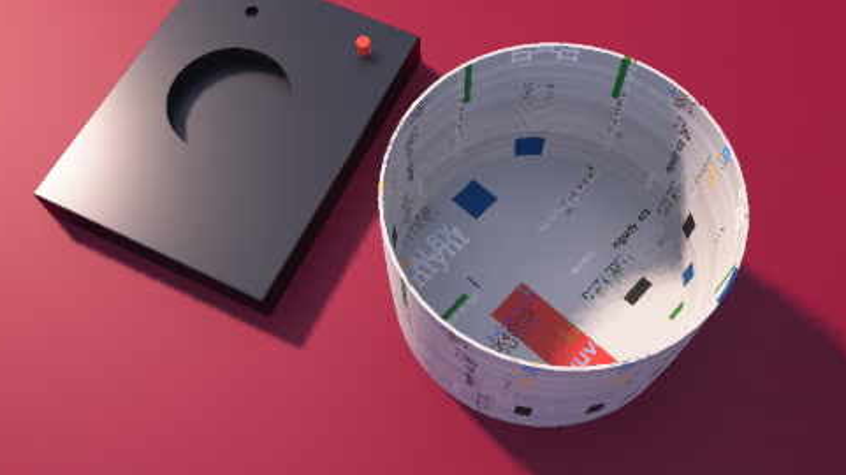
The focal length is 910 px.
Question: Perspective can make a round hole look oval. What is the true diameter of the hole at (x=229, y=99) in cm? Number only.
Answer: 5

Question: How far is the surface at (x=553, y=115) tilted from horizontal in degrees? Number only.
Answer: 89

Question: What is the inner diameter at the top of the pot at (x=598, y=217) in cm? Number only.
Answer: 11

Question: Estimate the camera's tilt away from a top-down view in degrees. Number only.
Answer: 25

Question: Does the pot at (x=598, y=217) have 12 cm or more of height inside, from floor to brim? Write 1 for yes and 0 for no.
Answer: 0

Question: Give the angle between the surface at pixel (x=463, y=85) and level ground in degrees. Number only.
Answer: 90

